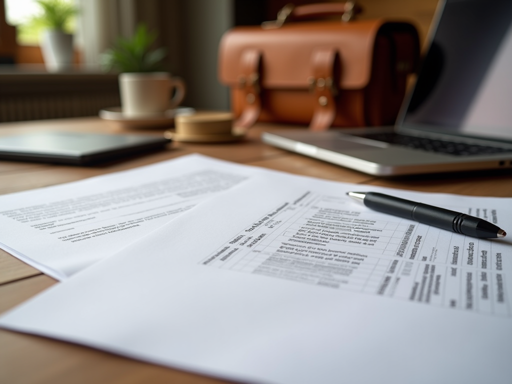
Which is the far one, the black ballpoint pen or the white plant pot?
Answer: the white plant pot
So how far is the black ballpoint pen at pixel (429, 215) from the ceramic saucer at pixel (145, 120) (millimetres)?
Answer: 512 millimeters
Depth reading at the white ceramic mug (millimetres)?
Answer: 1044 millimeters
How far is the spot at (138, 290) from me, looking through this camera (millimetres)?
Answer: 548 millimeters
Give me the depth of the ceramic saucer. (Unit: millimetres)
Answer: 1003 millimeters
